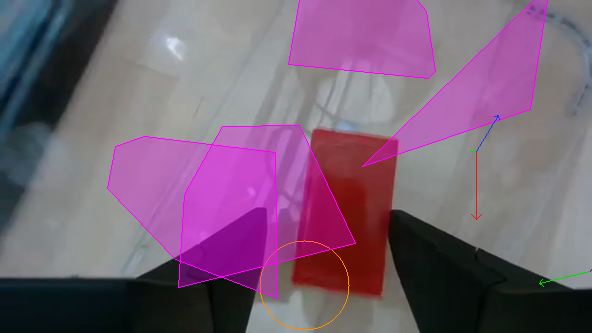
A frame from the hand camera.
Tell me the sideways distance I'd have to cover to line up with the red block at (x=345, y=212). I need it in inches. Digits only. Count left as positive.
-0.3
